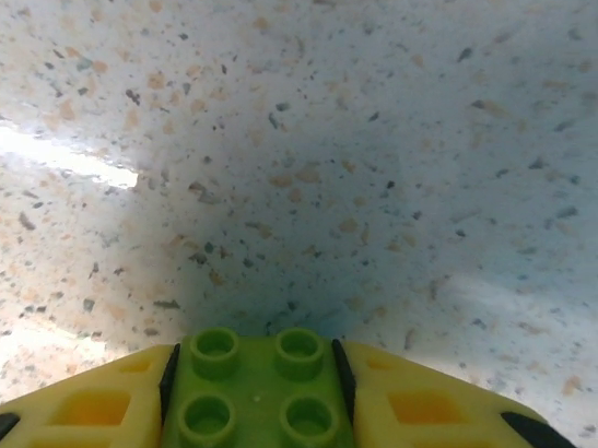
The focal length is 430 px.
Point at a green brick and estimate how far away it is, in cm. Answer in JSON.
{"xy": [256, 400], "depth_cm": 7.8}
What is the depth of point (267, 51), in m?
0.071
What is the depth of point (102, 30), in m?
0.071
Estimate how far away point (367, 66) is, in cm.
7.1
